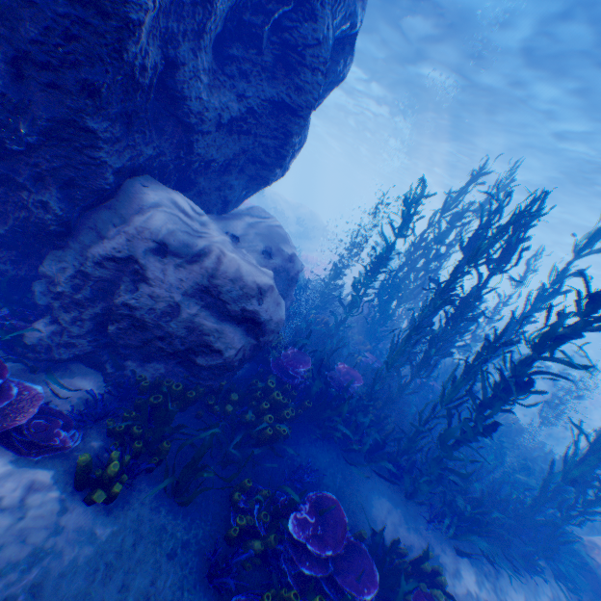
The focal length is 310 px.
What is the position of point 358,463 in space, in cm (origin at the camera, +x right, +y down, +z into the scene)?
(127, 356, 670)

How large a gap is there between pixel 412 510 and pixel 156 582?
5.18 meters

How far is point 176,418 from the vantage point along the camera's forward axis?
5468 mm

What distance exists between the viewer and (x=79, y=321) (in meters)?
4.87

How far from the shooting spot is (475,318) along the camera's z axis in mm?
7493

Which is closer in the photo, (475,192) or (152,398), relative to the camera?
(152,398)

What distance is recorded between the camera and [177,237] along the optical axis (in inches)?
194

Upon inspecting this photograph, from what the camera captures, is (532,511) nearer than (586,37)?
Yes

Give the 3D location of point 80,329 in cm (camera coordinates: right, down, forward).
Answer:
(-353, 47, 492)

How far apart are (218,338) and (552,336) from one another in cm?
542

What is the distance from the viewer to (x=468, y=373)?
6196 mm

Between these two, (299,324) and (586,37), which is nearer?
(299,324)

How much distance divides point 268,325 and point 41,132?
4.09 metres

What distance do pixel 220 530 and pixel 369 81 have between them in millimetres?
25631

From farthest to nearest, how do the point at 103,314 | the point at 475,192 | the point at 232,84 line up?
the point at 475,192 → the point at 232,84 → the point at 103,314

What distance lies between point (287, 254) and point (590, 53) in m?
12.4

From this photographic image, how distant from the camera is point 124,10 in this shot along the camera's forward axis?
10.8ft

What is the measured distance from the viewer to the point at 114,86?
3.86 m

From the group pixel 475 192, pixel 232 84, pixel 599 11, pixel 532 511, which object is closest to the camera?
pixel 232 84

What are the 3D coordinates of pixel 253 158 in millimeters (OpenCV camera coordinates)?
(-1093, -3318, 7218)

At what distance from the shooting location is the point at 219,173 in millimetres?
7136

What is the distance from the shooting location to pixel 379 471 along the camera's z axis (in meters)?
6.94

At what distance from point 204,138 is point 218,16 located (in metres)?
1.75
